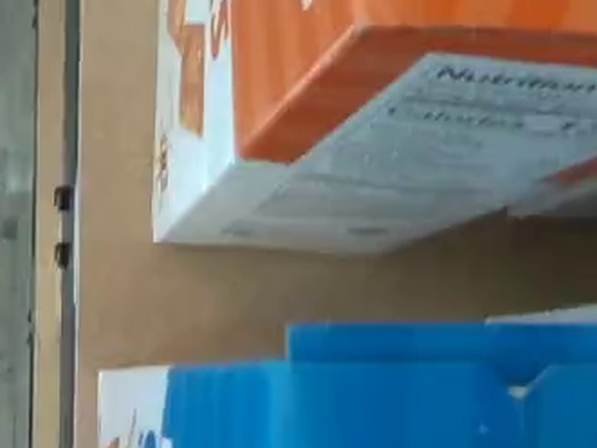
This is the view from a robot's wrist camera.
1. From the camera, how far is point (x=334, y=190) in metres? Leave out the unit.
0.238
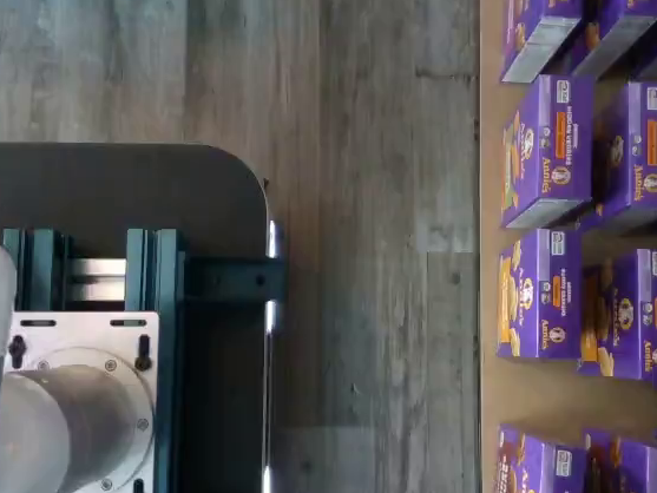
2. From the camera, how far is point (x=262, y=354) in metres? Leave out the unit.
0.674
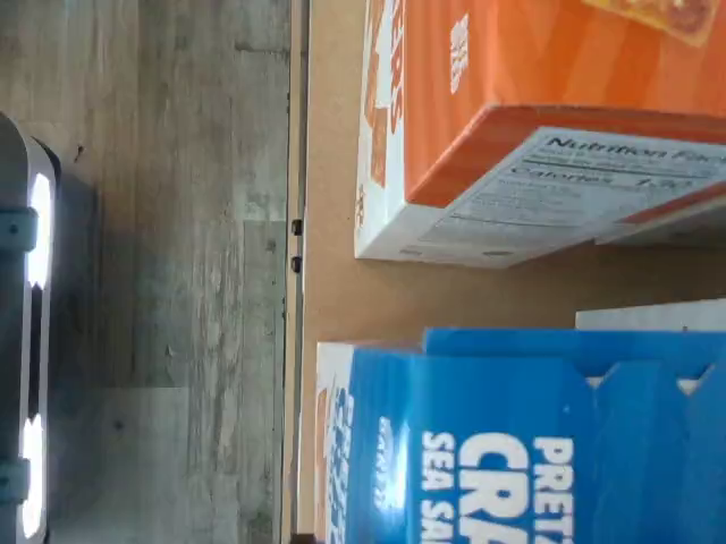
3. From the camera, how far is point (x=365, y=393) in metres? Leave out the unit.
0.152
